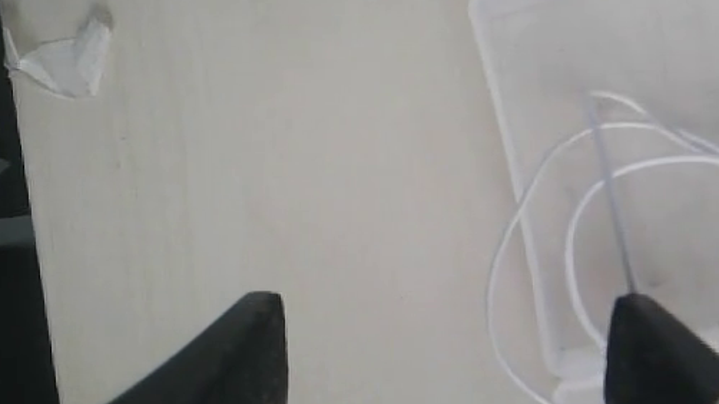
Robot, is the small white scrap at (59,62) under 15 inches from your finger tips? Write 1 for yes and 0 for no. 1
